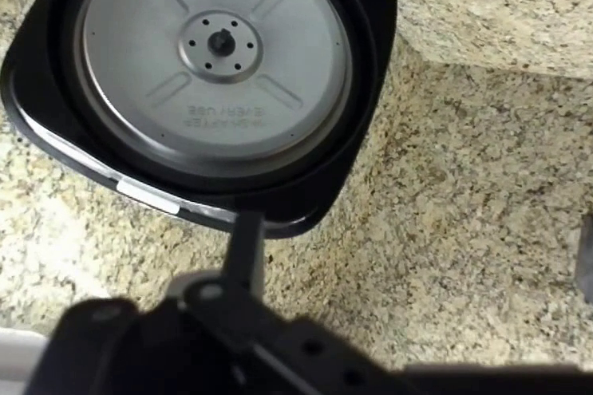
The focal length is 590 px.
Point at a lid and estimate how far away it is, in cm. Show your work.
Pixel: (214, 45)
Opposite edges: (78, 36), (350, 75)
Apparent size = √((350 - 78)² + (75 - 36)²) = 275 px
Physical size ≈ 18.3 cm
Distance = focal length · physical size / apparent size = 590 · 18.3 / 275 = 39.3 cm
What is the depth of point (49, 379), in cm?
9.0
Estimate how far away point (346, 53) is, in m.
0.42
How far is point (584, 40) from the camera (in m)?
0.81
